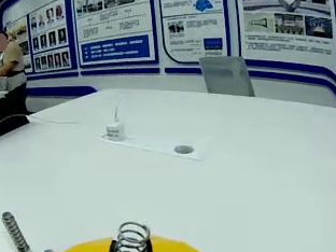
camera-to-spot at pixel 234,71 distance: 1.47 meters
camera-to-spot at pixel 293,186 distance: 0.32 meters
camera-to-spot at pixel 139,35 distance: 2.32 meters
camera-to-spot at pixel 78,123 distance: 0.67 meters
